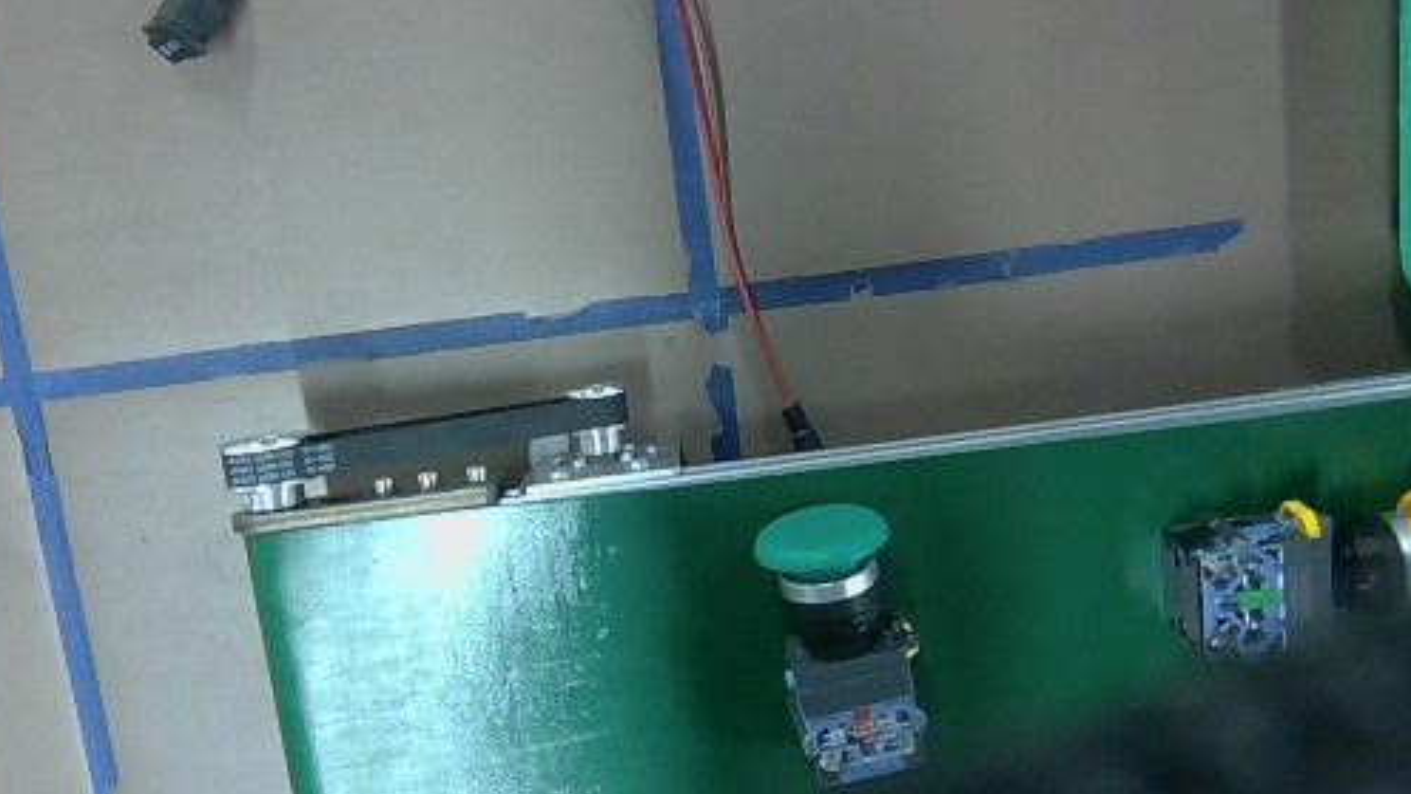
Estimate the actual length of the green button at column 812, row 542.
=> The true length of the green button at column 812, row 542, not its pixel size, is 0.039 m.
